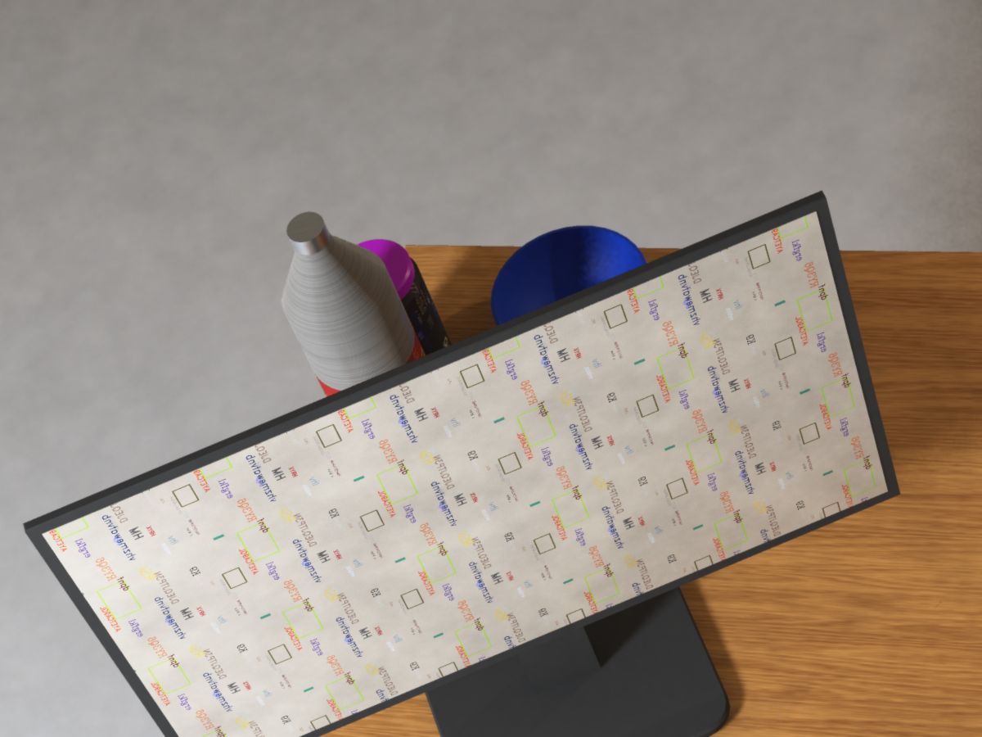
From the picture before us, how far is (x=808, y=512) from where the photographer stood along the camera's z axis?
2.19m

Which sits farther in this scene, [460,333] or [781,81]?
[781,81]

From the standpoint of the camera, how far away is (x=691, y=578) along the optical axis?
221.2 centimetres

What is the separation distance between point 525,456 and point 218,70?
1.74 metres

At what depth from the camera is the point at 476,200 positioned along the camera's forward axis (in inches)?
135.49

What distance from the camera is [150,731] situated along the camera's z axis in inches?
122.29

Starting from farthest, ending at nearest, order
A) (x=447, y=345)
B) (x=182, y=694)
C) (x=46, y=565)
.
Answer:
1. (x=46, y=565)
2. (x=447, y=345)
3. (x=182, y=694)

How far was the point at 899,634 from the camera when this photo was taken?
224.3 cm

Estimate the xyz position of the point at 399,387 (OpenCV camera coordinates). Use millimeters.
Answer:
(-61, 13, 1947)

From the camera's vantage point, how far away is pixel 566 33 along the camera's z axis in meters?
3.57

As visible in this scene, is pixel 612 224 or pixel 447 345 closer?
pixel 447 345

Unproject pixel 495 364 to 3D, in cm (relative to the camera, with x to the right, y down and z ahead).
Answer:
(0.3, -0.2, 195.9)

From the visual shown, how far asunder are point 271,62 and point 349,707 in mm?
1612

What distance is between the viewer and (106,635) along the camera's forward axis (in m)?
2.05

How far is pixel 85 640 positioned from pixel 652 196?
2.719ft

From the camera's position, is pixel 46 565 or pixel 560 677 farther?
pixel 46 565

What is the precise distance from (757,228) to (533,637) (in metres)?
0.42

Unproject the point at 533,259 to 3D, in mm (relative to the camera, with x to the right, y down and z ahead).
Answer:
(37, -94, 2512)

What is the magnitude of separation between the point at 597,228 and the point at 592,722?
46.3 centimetres

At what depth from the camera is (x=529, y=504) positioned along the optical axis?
2.08 meters

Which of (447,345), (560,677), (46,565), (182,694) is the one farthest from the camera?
(46,565)

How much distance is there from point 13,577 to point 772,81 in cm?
105.8

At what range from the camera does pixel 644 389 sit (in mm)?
2027
